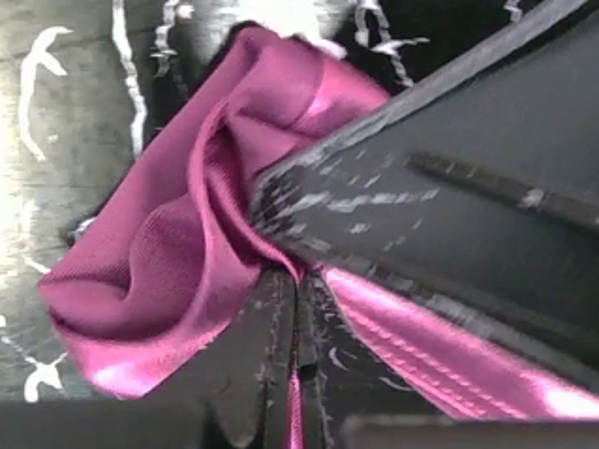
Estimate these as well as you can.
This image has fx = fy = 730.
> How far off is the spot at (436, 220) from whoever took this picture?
~0.128 m
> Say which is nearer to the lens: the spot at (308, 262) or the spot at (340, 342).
the spot at (340, 342)
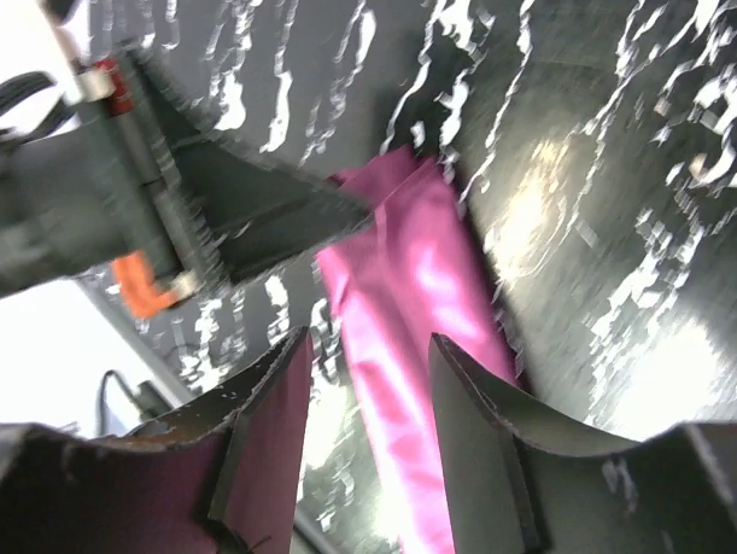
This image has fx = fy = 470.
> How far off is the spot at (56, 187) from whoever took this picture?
~0.179 m
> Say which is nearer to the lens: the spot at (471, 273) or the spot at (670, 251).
the spot at (670, 251)
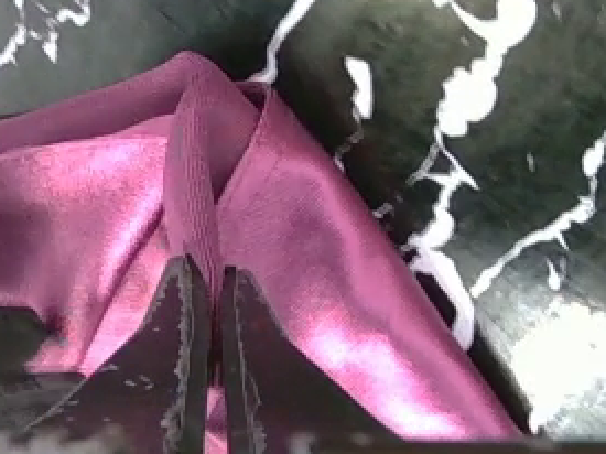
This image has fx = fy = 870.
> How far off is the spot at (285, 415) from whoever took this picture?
~0.083 m
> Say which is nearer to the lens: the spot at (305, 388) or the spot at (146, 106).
the spot at (305, 388)
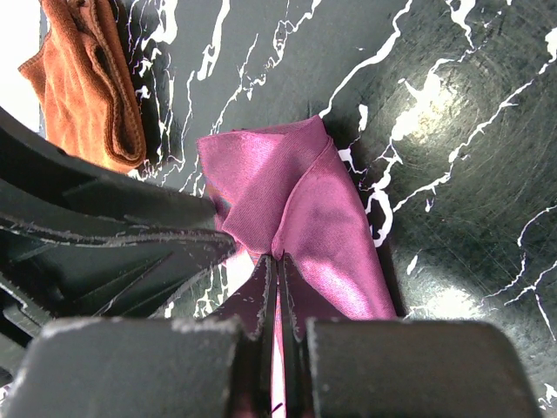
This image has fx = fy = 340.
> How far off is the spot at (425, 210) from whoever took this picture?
~0.142 m
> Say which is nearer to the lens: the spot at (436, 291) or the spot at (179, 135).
the spot at (436, 291)
